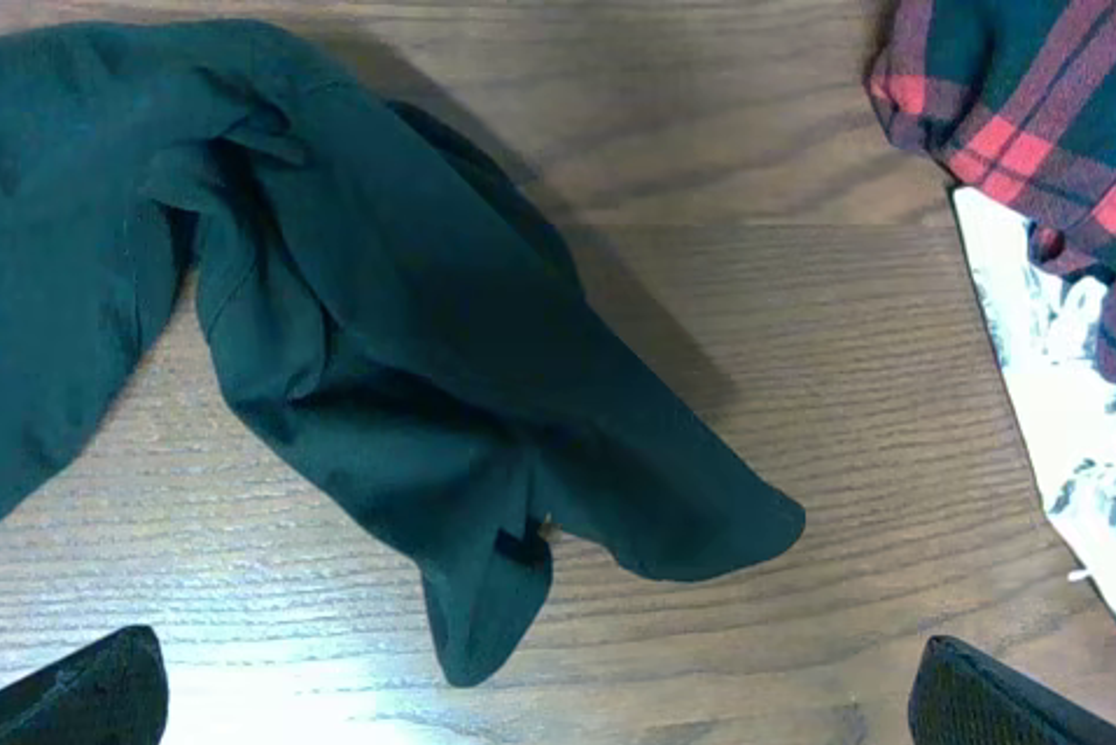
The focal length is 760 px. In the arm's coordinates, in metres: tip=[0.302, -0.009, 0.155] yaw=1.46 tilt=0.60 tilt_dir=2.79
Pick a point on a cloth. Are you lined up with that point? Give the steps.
Cloth: pixel (43, 164)
Going straight down, the gripper lands at: (461, 595)
Offset right in the image ≈ -0.139 m
Offset up in the image ≈ 0.137 m
Image right, in the arm's axes = (cos(yaw), sin(yaw)) = (cos(1.46), sin(1.46)) = (0.111, 0.994)
Image up, in the arm's axes = (-sin(yaw), cos(yaw)) = (-0.994, 0.111)
Move = offset right · image right + offset up · image up = -0.139 · (0.111, 0.994) + 0.137 · (-0.994, 0.111) = (-0.152, -0.123) m
Goal = tip + move = (0.302, -0.009) + (-0.152, -0.123) = (0.150, -0.132) m
Length of the move = √((-0.152)² + (-0.123)²) = 0.196 m
Lined up (within 0.02 m)? 0.196 ≥ 0.02, so no
